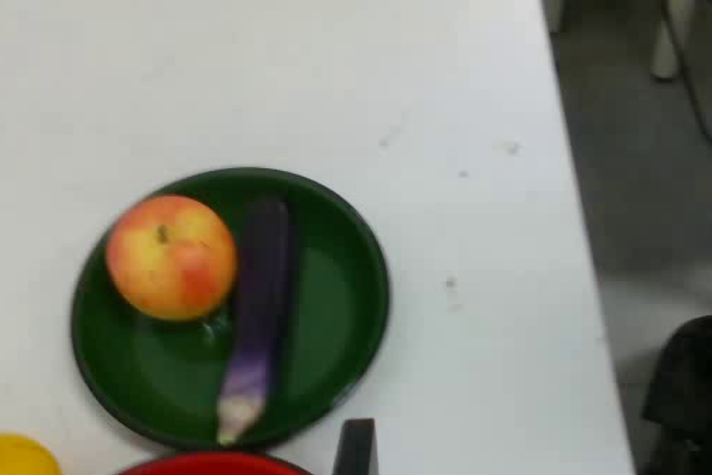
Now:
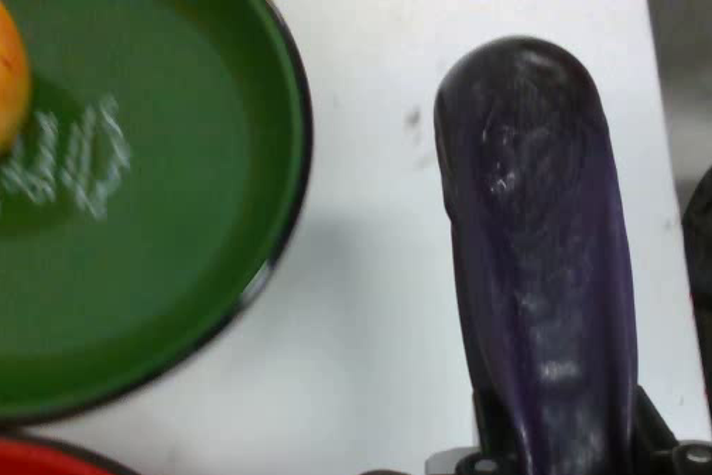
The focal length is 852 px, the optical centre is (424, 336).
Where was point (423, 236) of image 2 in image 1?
[455, 350]
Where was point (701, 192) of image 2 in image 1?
[666, 353]
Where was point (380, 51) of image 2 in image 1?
[428, 250]
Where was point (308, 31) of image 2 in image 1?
[386, 240]
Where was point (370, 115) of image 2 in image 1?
[423, 284]
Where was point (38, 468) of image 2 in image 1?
[251, 464]
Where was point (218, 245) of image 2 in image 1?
[337, 356]
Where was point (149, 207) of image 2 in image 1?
[298, 337]
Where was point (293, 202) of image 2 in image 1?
[382, 329]
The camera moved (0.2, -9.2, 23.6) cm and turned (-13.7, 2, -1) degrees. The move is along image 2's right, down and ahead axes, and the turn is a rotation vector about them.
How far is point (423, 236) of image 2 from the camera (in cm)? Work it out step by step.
Match in image 1: (455, 350)
Lens distortion: small
Without the rotation = (455, 350) rotated by (13.7, -2, 1) degrees = (427, 143)
Shift in y = 143 − 236 = -93 px
Pixels from centre = 143 − 336 = -193 px
Depth = (focal length × move down − pixels from centre × move ahead) ÷ shift = (852 × (-9.2) − (-193) × 23.6) ÷ (-93) = (-7838.4 − (-4554.8)) ÷ (-93) = -3283.6 ÷ (-93) = 35.3 cm
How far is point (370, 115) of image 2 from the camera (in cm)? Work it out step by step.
Match in image 1: (423, 284)
Lens distortion: small
Without the rotation = (423, 284) rotated by (13.7, -2, 1) degrees = (395, 72)
Shift in y = 72 − 115 = -43 px
Pixels from centre = 72 − 336 = -264 px
Depth = (focal length × move down − pixels from centre × move ahead) ÷ shift = (852 × (-9.2) − (-264) × 23.6) ÷ (-43) = (-7838.4 − (-6230.4)) ÷ (-43) = -1608 ÷ (-43) = 37.4 cm
